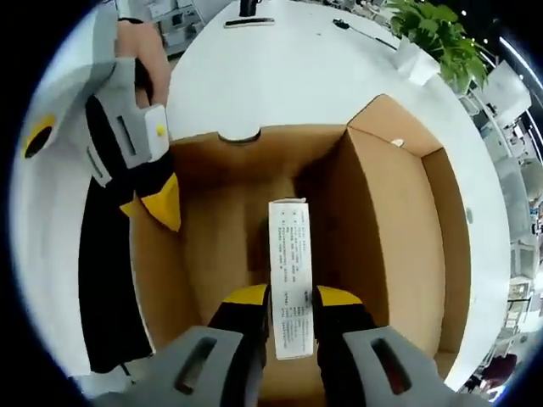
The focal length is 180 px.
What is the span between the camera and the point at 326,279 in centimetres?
16.1

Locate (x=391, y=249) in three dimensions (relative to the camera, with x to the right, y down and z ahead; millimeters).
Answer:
(72, 28, 104)

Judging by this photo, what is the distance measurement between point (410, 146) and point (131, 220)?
0.866ft

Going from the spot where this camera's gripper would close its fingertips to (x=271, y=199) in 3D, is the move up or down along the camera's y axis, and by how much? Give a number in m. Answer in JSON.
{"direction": "up", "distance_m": 0.064}

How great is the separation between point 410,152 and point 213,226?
0.776 feet

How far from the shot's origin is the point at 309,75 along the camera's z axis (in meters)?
0.286

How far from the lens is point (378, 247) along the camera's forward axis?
103 millimetres

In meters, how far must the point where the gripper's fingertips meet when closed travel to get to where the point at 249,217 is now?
0.083

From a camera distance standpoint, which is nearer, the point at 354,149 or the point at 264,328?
the point at 264,328

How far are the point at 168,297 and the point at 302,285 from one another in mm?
109

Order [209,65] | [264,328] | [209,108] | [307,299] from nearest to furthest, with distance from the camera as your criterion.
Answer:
1. [264,328]
2. [307,299]
3. [209,108]
4. [209,65]

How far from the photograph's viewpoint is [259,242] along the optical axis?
0.173 meters

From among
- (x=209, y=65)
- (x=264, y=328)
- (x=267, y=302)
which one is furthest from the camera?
(x=209, y=65)

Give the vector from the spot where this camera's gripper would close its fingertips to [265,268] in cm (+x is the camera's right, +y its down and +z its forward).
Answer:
(-3.0, 0.3, 3.9)

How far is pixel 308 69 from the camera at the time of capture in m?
0.294

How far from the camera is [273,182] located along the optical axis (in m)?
0.187

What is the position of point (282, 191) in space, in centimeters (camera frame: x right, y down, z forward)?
(-0.2, -1.8, 19.0)

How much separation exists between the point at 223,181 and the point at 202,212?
0.129 feet

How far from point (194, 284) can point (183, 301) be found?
22mm

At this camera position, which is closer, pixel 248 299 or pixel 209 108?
pixel 248 299

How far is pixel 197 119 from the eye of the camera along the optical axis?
20.8 centimetres

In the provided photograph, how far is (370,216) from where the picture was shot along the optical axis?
0.365 feet

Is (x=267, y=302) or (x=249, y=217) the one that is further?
(x=249, y=217)

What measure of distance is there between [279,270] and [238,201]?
0.094 meters

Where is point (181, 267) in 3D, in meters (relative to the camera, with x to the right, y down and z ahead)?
(-0.099, 0.057, 0.144)

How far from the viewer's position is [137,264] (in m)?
0.086

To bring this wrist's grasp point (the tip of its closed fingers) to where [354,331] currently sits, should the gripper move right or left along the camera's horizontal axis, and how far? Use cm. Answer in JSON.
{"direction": "right", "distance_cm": 1.7}
